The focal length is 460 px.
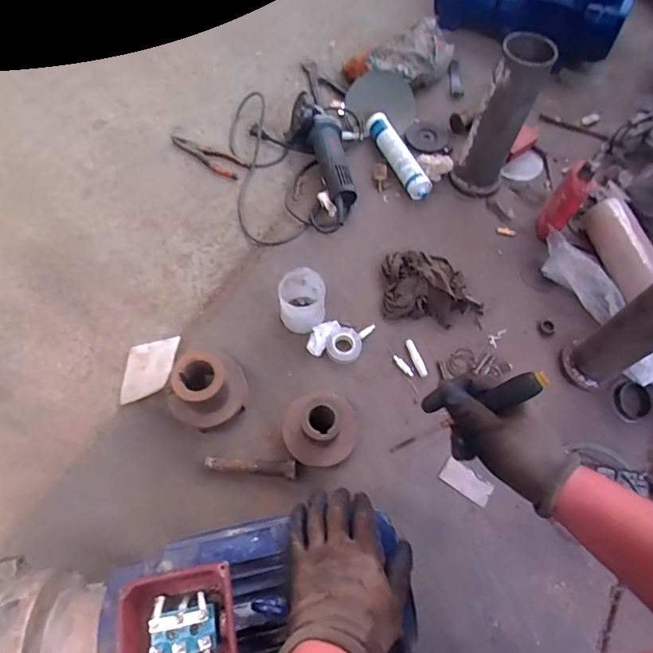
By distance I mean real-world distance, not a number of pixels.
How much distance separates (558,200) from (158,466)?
0.889m

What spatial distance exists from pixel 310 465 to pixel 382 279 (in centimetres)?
37.5

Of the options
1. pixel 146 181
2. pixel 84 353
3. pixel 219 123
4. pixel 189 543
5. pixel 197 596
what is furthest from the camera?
pixel 219 123

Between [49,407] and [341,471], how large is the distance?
0.502 m

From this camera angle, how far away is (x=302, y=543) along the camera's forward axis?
48.9 cm

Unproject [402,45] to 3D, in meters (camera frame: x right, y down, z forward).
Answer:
(0.188, -0.694, 1.138)

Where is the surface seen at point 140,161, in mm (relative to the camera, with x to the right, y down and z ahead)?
(-423, -375, 1047)

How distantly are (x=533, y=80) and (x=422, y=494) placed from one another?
739 mm

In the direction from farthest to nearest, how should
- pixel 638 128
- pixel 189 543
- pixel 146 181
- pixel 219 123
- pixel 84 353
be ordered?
pixel 638 128, pixel 219 123, pixel 146 181, pixel 84 353, pixel 189 543

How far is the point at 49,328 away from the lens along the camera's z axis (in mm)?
850

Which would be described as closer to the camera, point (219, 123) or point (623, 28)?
point (219, 123)

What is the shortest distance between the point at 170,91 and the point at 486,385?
1.114 metres

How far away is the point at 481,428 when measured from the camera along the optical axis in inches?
16.79

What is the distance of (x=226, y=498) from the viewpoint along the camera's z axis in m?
0.710

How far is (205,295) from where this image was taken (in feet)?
2.917

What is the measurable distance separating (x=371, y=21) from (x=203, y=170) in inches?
32.11

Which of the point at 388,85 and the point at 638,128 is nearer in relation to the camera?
the point at 388,85

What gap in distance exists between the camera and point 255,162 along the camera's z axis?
3.465 ft

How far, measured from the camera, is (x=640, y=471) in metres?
0.757

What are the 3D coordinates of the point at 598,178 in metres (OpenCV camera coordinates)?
(0.670, -0.364, 1.135)

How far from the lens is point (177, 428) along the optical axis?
0.740 meters

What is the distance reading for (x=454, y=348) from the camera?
840 millimetres

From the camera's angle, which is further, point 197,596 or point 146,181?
point 146,181
